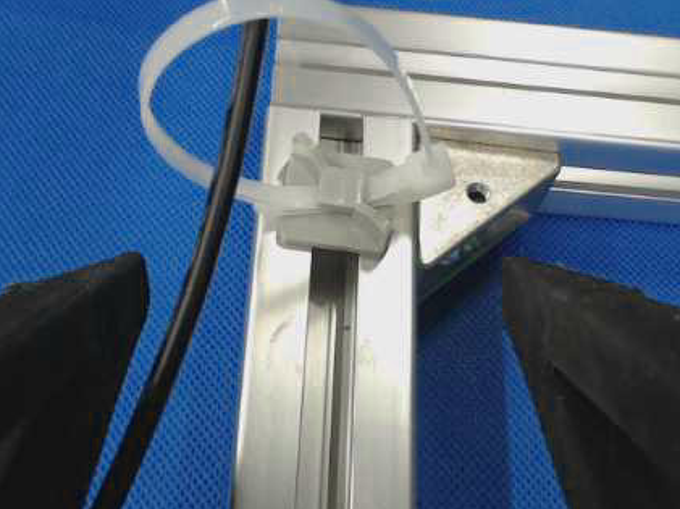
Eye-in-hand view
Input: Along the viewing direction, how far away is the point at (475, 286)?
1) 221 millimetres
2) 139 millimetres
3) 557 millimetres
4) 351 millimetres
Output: 1
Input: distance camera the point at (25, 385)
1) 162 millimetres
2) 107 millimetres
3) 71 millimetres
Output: 2
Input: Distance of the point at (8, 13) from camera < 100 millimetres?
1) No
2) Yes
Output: 1
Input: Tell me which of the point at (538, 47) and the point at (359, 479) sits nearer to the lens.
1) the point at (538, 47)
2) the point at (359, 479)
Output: 2
